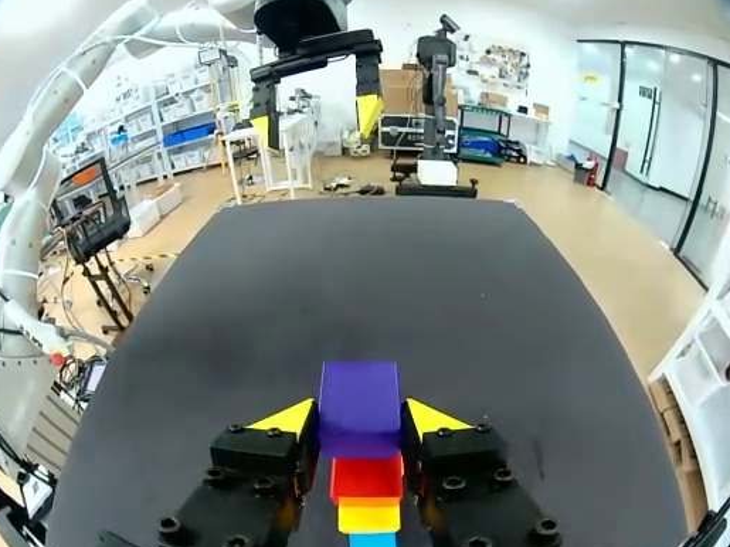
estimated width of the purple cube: 2.7 cm.
